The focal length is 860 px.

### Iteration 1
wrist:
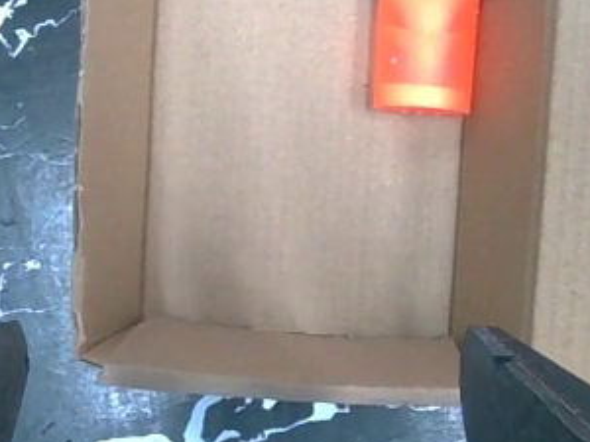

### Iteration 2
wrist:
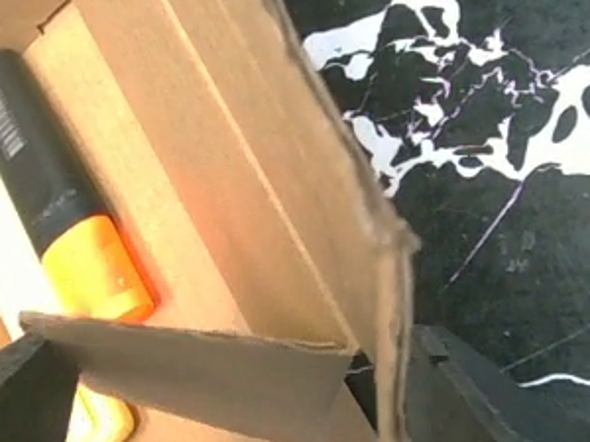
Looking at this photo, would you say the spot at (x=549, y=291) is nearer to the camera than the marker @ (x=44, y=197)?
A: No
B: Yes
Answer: B
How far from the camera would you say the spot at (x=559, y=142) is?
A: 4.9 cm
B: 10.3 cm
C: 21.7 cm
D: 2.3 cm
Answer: C
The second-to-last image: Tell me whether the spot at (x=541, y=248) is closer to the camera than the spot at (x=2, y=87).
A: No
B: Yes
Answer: B
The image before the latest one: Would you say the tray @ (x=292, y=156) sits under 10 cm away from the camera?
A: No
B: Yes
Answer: A
